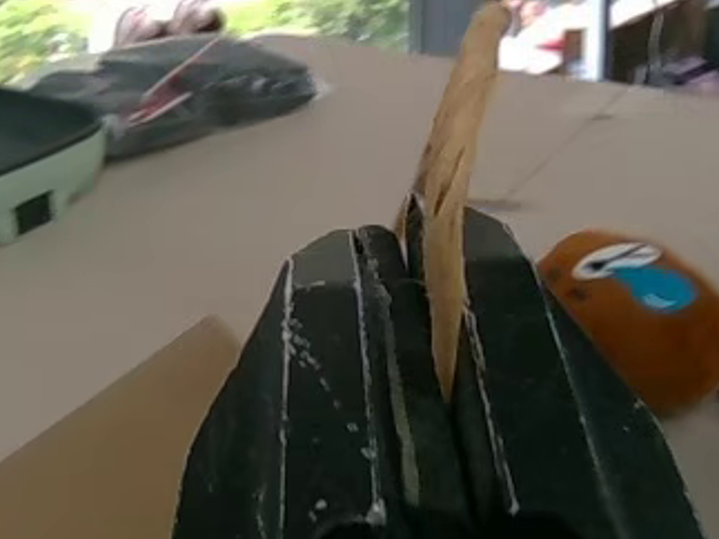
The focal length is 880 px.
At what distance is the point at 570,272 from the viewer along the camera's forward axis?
35.8 centimetres

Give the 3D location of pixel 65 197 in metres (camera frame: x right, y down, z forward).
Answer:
(-0.178, -0.045, 0.521)

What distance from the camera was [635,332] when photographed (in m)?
0.336

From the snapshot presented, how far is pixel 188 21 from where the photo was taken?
1136mm

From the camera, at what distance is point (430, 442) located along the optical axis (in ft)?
0.205

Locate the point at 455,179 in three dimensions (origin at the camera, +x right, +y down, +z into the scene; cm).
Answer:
(0.8, -0.8, 7.5)

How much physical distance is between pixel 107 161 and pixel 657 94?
0.442 m

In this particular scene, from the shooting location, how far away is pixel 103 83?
607 mm

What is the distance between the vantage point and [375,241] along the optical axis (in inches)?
3.23

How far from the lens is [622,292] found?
1.127ft

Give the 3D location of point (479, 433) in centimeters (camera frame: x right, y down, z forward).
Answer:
(0.8, 1.1, 6.1)

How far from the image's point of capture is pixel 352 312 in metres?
0.071

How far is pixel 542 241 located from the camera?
0.482 m
